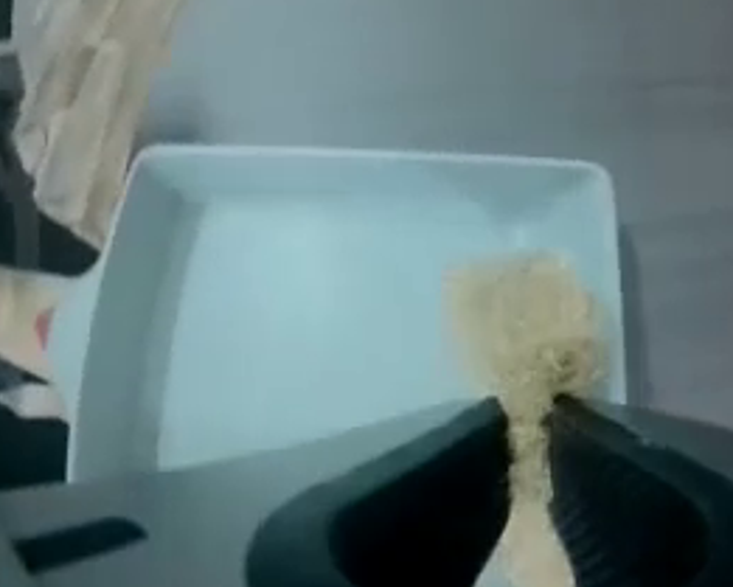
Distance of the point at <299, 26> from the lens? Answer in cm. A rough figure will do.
23 centimeters.
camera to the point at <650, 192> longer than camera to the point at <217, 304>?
No.
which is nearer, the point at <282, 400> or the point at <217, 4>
The point at <282, 400>.
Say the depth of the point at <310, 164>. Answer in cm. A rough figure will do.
18 centimeters.
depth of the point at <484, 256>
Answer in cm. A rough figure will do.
17 centimeters.
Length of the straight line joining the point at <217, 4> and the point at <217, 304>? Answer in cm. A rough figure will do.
20 centimeters.
